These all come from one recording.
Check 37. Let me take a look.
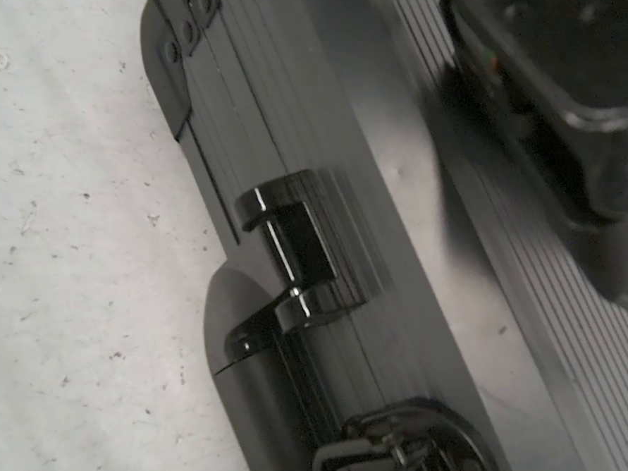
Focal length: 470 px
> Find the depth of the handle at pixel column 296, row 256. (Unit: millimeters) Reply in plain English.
About 116 mm.
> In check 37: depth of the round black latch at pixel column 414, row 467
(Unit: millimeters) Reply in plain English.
The round black latch at pixel column 414, row 467 sits about 97 mm away.
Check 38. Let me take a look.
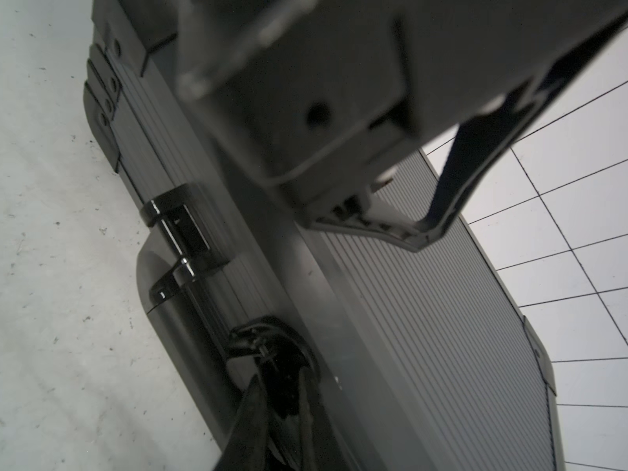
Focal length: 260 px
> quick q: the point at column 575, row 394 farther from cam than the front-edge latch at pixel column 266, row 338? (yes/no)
yes
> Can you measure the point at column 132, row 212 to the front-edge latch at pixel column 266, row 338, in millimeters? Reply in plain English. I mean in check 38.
Straight line: 118 mm.
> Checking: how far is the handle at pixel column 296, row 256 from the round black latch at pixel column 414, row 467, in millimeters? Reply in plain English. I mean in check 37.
Roughly 52 mm in a straight line.
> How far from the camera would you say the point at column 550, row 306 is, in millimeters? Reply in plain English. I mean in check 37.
Looks like 103 mm.
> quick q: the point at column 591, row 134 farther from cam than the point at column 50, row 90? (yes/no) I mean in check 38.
yes
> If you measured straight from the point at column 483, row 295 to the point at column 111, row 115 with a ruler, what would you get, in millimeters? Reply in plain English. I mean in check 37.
~147 mm
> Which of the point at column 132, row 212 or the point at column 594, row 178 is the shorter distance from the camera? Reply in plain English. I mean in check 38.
The closer one is the point at column 132, row 212.
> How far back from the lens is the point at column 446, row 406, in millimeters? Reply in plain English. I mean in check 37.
97 mm or so.
